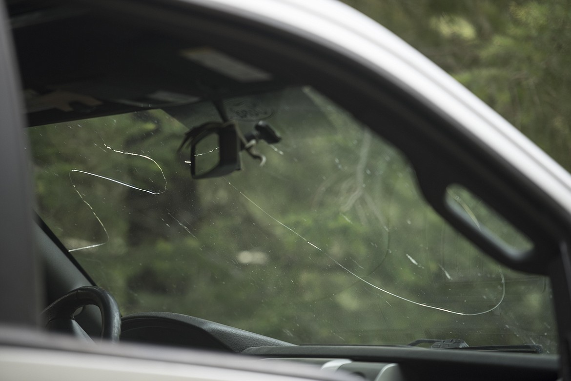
- I'd like the distance from the camera to the scratch on windshield near [370, 283].
Options: 2.0 m | 3.5 m
- 2.0 m
- I'd like the distance from the camera to the windshield wiper near [479, 348].
Options: 0.3 m | 1.9 m | 1.0 m | 0.5 m
- 1.9 m
- I'd like the distance from the camera to the steering wheel near [81, 300].
Options: 2.1 m | 7.4 m | 4.0 m
- 2.1 m
- I'd like the distance from the camera to the rearview mirror near [214, 150].
Options: 1.0 m | 1.8 m | 0.5 m | 3.3 m
- 1.8 m
- I'd like the distance from the camera to the spot at pixel [362, 178].
Options: 2.0 m | 4.0 m | 1.0 m
- 2.0 m
